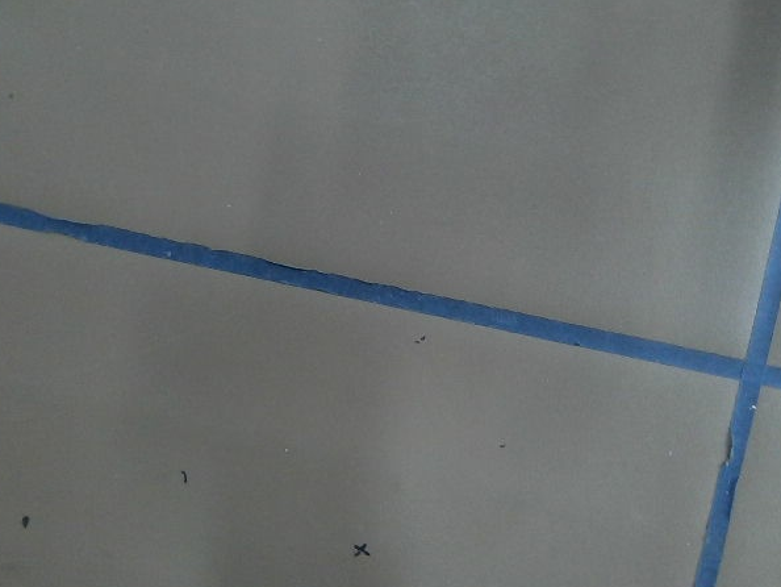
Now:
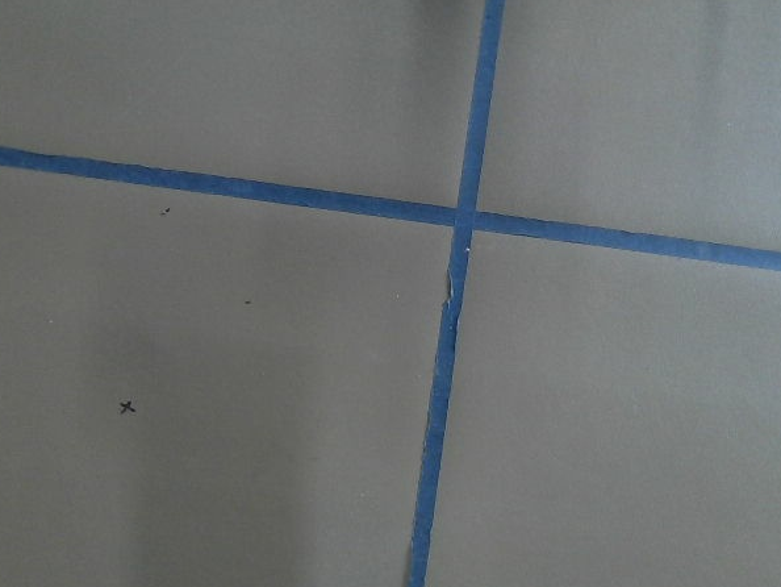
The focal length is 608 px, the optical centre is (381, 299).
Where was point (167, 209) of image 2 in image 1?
[423, 337]
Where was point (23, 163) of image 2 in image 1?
[269, 275]
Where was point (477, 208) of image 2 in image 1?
[769, 362]
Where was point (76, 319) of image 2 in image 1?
[315, 449]
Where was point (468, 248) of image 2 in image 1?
[754, 405]
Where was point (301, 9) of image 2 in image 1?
[588, 126]
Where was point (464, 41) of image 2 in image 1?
[768, 174]
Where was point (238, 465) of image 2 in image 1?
out of view
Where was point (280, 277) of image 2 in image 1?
[541, 421]
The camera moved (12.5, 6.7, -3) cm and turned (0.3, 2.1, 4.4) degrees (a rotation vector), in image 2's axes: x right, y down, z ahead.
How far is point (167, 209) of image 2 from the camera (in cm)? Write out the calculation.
In image 1: (423, 337)
Lens distortion: small
With the camera's turn undone = (423, 337) rotated by (-0.3, -2.1, -4.4) degrees = (404, 338)
Shift in x = 404 − 167 = 237 px
Pixels from centre = 404 − 381 = 23 px
Depth = (focal length × move right − pixels from centre × move ahead) / shift = (608 × 12.5 − 23 × (-3)) / 237 = (7600 − (-69)) / 237 = 7669 / 237 = 32.4 cm
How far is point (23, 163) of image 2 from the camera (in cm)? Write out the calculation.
In image 1: (269, 275)
Lens distortion: small
With the camera's turn undone = (269, 275) rotated by (-0.3, -2.1, -4.4) degrees = (244, 288)
Shift in x = 244 − 23 = 221 px
Pixels from centre = 244 − 381 = -137 px
Depth = (focal length × move right − pixels from centre × move ahead) / shift = (608 × 12.5 − (-137) × (-3)) / 221 = (7600 − 411) / 221 = 7189 / 221 = 32.5 cm
